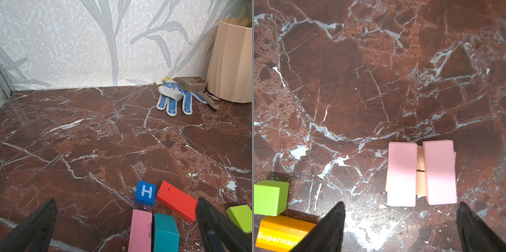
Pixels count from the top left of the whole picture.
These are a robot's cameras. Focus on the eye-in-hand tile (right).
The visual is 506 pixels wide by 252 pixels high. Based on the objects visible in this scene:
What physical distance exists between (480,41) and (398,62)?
10.8 cm

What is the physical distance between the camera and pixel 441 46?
0.171 meters

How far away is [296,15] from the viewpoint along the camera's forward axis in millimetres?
196

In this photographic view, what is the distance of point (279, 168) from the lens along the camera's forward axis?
193 millimetres

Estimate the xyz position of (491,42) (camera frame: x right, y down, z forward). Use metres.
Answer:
(0.141, -0.099, 0.163)

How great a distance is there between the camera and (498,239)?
0.057 metres

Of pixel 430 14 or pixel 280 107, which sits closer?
pixel 430 14

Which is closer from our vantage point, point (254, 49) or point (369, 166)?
point (369, 166)

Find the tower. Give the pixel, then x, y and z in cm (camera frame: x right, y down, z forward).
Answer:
(439, 172), at (6.2, 4.5, 13.9)

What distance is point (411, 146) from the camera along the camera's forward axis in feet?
0.475

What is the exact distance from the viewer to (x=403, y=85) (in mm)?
176

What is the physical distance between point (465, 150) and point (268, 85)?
25.5 cm

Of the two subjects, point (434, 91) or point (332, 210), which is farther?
point (434, 91)

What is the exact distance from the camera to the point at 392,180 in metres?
0.145

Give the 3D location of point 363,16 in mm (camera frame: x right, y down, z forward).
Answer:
(-20, -129, 185)

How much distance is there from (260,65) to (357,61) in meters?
0.120

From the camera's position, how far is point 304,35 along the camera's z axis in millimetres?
194

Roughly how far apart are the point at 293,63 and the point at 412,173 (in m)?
0.190
